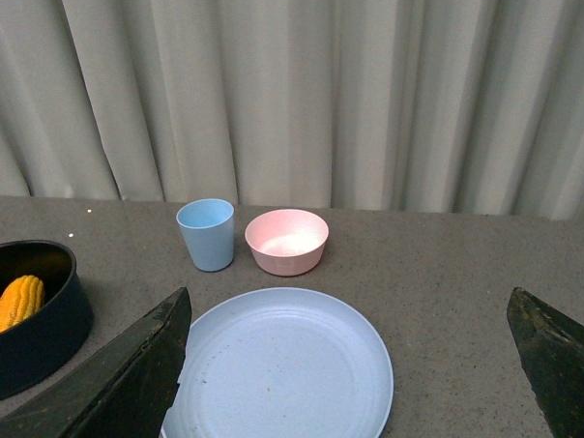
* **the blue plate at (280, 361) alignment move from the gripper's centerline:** 4.0 cm to the left, 27.4 cm down
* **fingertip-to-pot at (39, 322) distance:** 39.6 cm
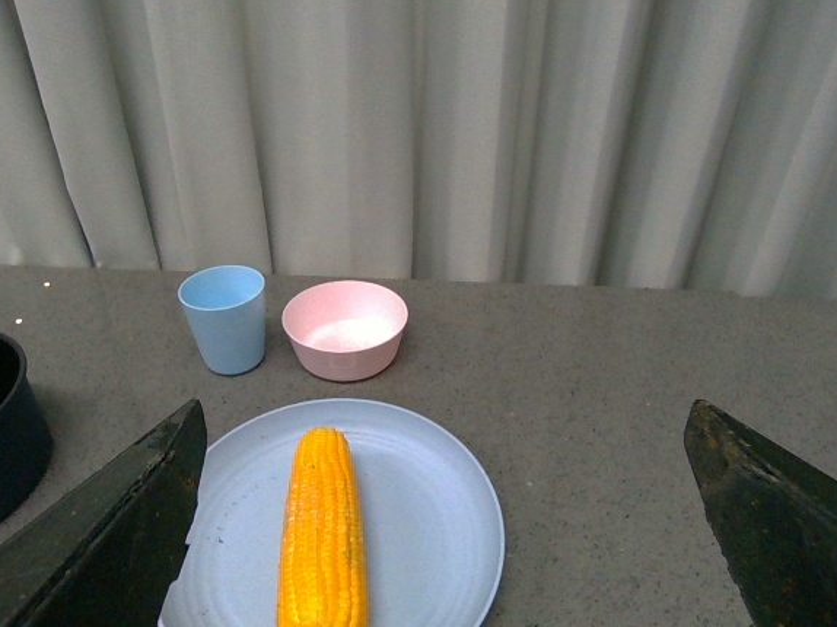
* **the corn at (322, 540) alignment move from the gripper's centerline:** 4.5 cm to the left, 23.0 cm down
